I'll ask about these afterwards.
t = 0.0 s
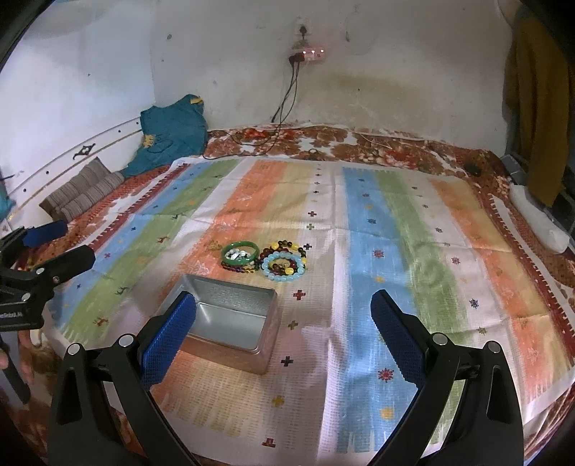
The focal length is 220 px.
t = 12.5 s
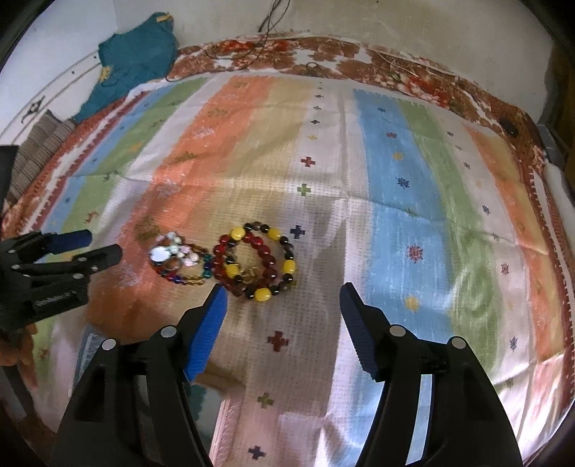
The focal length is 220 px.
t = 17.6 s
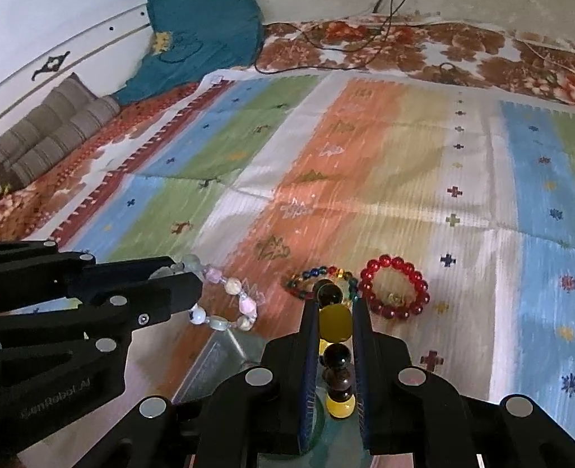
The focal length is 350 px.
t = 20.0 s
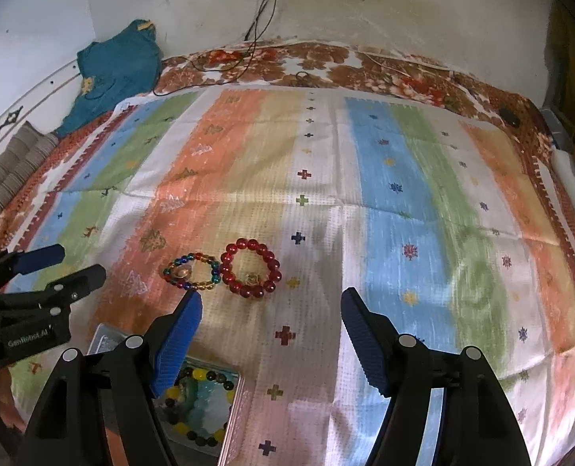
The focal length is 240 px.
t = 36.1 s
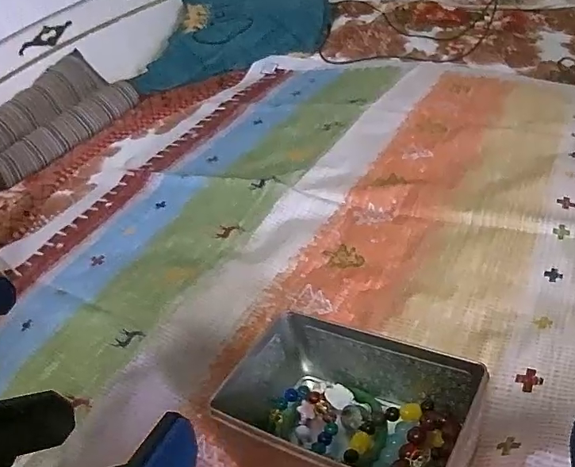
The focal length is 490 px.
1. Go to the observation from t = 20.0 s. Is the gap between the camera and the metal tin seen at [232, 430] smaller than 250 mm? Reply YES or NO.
YES
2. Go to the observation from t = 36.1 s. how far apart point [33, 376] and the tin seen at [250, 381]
249 mm
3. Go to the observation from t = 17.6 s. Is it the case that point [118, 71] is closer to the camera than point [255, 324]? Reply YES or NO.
NO
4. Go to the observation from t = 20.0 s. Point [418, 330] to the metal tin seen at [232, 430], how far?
208 mm
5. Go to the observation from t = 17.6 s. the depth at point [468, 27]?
723 mm
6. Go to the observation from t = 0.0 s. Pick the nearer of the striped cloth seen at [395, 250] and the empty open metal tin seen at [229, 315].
the empty open metal tin
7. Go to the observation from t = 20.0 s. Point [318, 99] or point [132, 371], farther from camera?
point [318, 99]
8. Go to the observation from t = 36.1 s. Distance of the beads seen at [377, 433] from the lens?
292 mm
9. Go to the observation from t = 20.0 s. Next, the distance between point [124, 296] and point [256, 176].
249 mm
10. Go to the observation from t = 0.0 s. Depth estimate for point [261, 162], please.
779 mm
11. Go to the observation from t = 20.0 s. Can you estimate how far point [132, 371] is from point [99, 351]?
166 mm
